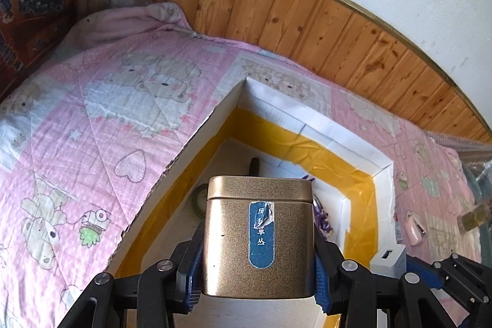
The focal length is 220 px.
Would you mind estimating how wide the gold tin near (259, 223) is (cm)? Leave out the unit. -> 4.6
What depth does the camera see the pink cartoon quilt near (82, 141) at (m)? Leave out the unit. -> 0.259
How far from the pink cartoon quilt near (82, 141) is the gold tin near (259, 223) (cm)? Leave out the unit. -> 32.2
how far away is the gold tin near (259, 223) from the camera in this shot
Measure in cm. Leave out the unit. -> 8.8
